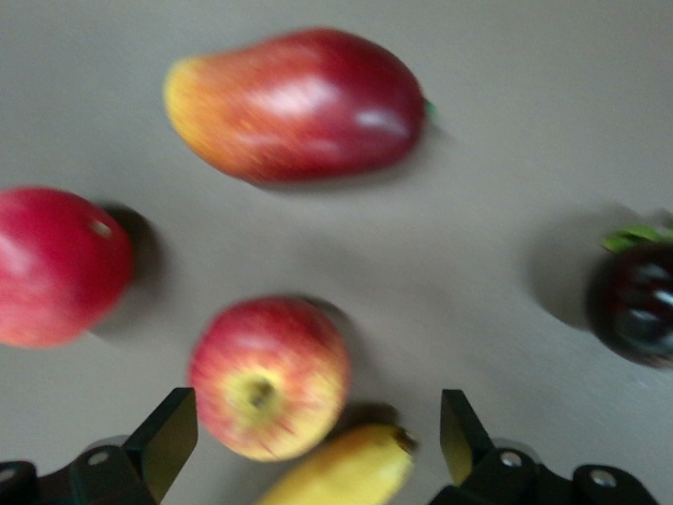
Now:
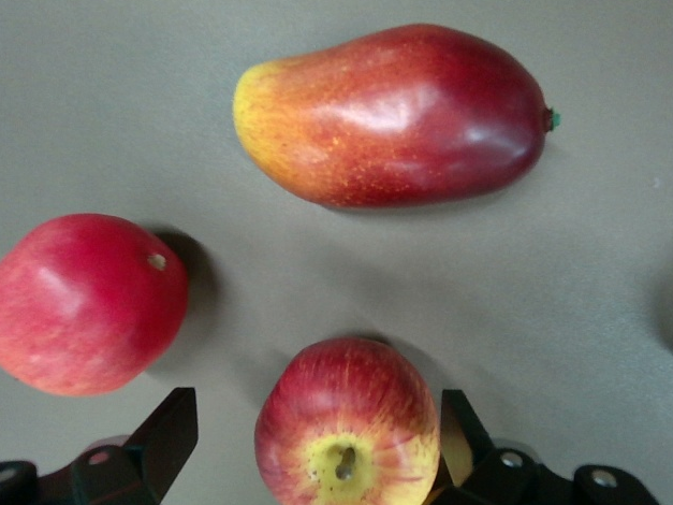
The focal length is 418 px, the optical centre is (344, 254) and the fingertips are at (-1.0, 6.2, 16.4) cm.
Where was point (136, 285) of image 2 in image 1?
[81, 248]
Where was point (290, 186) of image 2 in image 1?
[214, 164]
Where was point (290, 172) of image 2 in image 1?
[212, 151]
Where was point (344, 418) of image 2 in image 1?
[259, 356]
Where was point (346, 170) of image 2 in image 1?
[256, 149]
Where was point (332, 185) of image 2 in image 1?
[246, 162]
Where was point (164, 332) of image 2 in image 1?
[108, 290]
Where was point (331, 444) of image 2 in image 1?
[248, 378]
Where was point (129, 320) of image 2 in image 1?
[75, 279]
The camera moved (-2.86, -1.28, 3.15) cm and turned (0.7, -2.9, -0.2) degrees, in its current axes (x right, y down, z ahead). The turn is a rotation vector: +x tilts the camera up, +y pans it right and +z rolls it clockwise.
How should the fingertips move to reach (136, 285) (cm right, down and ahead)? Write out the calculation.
Same point in image 1: (81, 248)
Lens distortion: small
With the camera's turn undone = (81, 248) rotated by (-0.7, 2.9, 0.2) degrees = (110, 252)
Parallax in y = 252 − 285 = -33 px
Pixels from centre = 252 − 254 = -2 px
Depth = (focal length × move down − pixels from centre × move ahead) ÷ parallax = (418 × (-1.28) − (-2) × 3.15) ÷ (-33) = (-535.04 − (-6.3)) ÷ (-33) = -528.74 ÷ (-33) = 16.0 cm
Right of the camera = (x − centre x) × depth ÷ focal length = (136 − 344) × 16.0 ÷ 418 = -8.0 cm
Down from the camera = (y − centre y) × depth ÷ focal length = (285 − 254) × 16.0 ÷ 418 = 1.2 cm
From the fingertips = (right, down, depth) − fingertips = (-8.0, 1.2, 16.0) − (-1.0, 6.2, 16.4) = (-7.0, -5.0, -0.4) cm
Would the fingertips close on that exact spot? no
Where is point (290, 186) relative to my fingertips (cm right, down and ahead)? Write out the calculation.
Same point in image 1: (214, 164)
Lens distortion: small
With the camera's turn undone = (214, 164) rotated by (-0.7, 2.9, 0.2) degrees = (237, 170)
Parallax in x = 237 − 290 = -53 px
Pixels from centre = 237 − 344 = -107 px
Depth = (focal length × move right − pixels from centre × move ahead) ÷ parallax = (418 × (-2.86) − (-107) × 3.15) ÷ (-53) = (-1195.48 − (-337.05)) ÷ (-53) = -858.43 ÷ (-53) = 16.2 cm
Right of the camera = (x − centre x) × depth ÷ focal length = (290 − 344) × 16.2 ÷ 418 = -2.1 cm
Down from the camera = (y − centre y) × depth ÷ focal length = (186 − 254) × 16.2 ÷ 418 = -2.6 cm
From the fingertips = (right, down, depth) − fingertips = (-2.1, -2.6, 16.2) − (-1.0, 6.2, 16.4) = (-1.1, -8.8, -0.2) cm
Would the fingertips close on that exact spot? no
